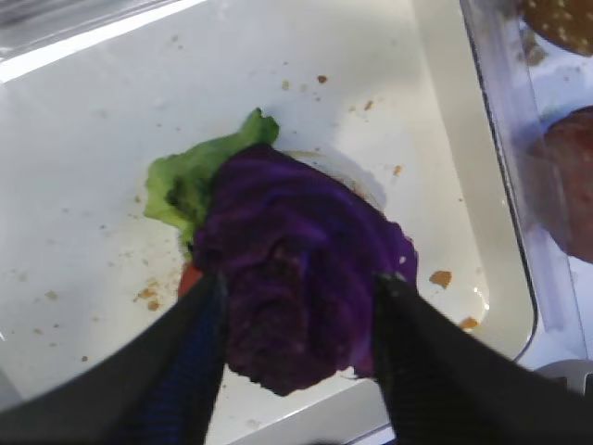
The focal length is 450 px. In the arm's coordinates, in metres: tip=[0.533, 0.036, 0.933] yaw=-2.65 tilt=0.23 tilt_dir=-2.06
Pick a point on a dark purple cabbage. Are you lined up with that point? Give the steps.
Dark purple cabbage: at (299, 246)
Going straight down, the gripper lands at: (278, 257)
Error right in the picture ≈ 0.008 m
Error up in the picture ≈ 0.004 m
Picture right, in the arm's axes = (cos(yaw), sin(yaw)) = (cos(-2.65), sin(-2.65)) = (-0.882, -0.472)
Picture up, in the arm's axes = (-sin(yaw), cos(yaw)) = (0.472, -0.882)
Move = error right × picture right + error up × picture up = 0.008 × (-0.882, -0.472) + 0.004 × (0.472, -0.882) = (-0.005, -0.007) m
Goal = tip + move = (0.533, 0.036) + (-0.005, -0.007) = (0.528, 0.029) m
Length of the move = √((-0.005)² + (-0.007)²) = 0.009 m
Lined up (within 0.02 m)? 0.009 < 0.02, so yes
